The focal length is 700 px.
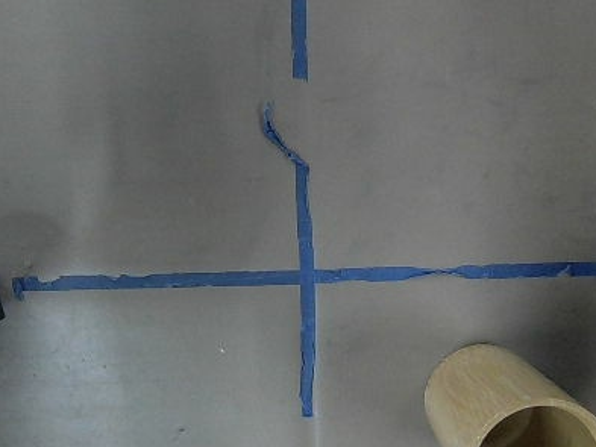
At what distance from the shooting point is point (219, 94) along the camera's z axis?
0.479m

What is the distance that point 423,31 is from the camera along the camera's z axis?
0.473 m

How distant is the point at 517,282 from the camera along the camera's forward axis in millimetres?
481

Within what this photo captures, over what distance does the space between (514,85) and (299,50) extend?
0.145m

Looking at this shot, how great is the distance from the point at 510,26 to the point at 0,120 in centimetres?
34.8

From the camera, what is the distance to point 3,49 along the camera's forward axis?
48.2cm

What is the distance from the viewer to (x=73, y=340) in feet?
1.617

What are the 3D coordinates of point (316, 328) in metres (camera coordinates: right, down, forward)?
(0.013, 0.073, 0.487)

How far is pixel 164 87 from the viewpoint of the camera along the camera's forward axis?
48.0cm

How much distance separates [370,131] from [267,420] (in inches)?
8.48

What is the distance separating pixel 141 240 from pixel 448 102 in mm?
229

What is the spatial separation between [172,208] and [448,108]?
7.83 inches

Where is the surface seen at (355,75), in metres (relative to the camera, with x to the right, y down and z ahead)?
(0.038, -0.099, 0.476)

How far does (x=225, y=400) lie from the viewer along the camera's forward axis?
1.615 feet

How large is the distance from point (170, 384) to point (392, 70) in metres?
0.266

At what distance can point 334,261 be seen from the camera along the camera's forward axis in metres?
0.484

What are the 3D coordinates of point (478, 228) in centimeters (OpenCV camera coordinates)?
(12.3, 0.3, 48.0)

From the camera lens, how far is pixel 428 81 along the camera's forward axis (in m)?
0.475
